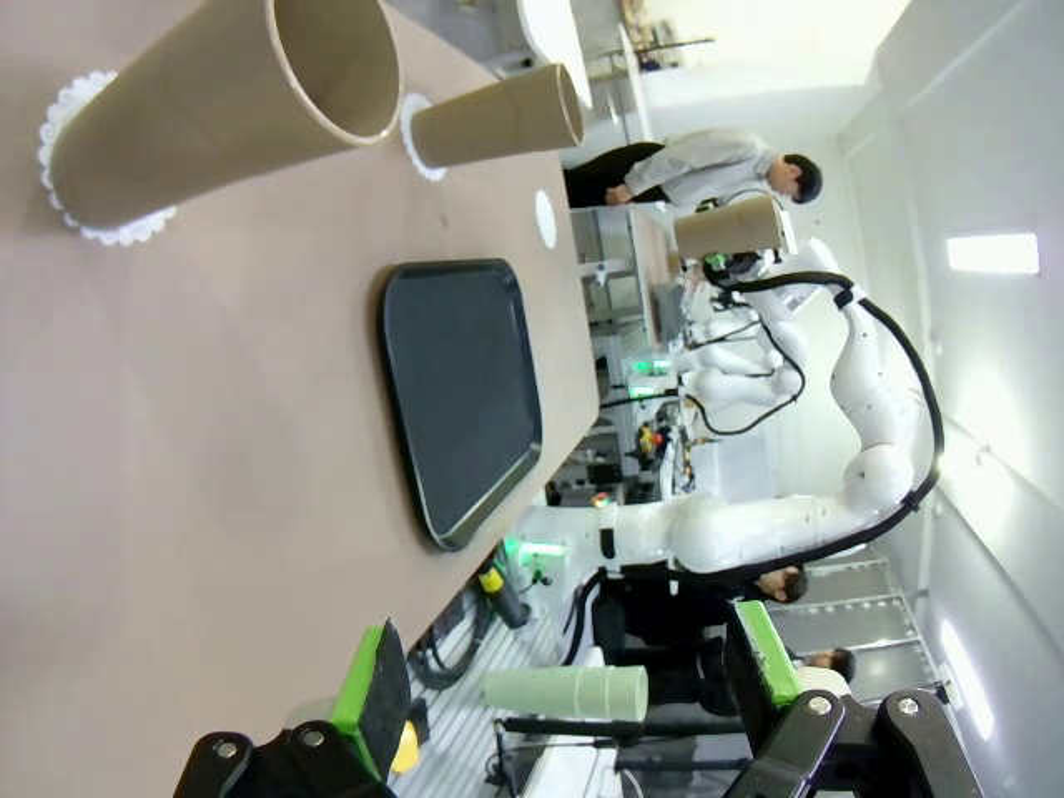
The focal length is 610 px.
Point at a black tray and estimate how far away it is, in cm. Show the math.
Pixel: (456, 349)
Opposite edges: (440, 263), (485, 515)
Size in the image = √((485 − 440)² + (515 − 263)²) = 256 px
Real size ≈ 26.0 cm
Depth = focal length × real size / size in the image = 610 × 26.0 / 256 = 62.0 cm
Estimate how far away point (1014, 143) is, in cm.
177.5
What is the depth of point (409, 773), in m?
0.673
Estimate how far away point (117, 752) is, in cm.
20.7
